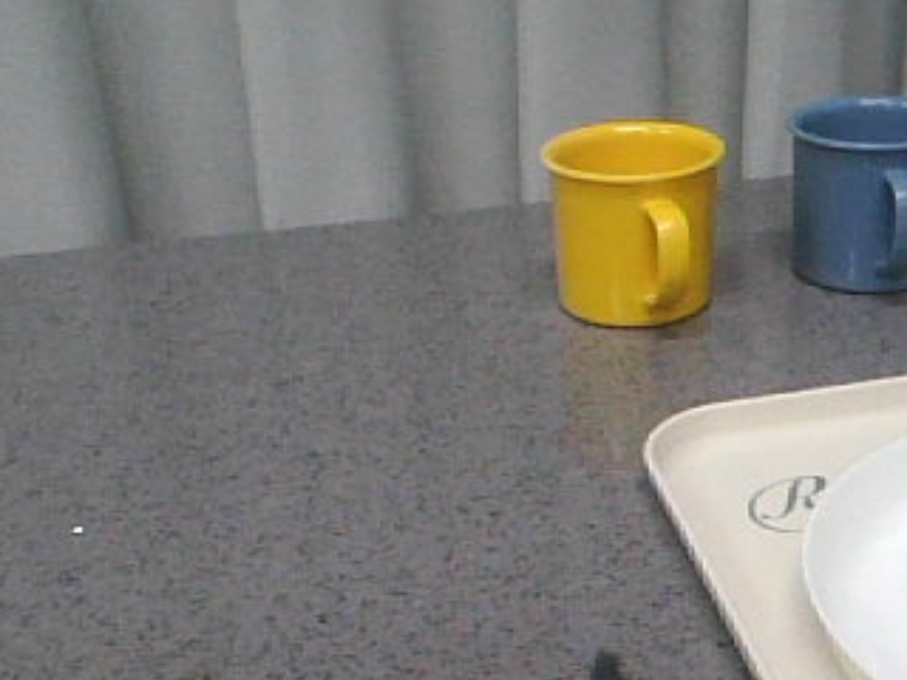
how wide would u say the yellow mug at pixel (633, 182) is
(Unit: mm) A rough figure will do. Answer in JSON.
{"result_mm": 65}
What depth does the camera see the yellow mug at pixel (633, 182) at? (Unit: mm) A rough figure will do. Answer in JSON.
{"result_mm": 551}
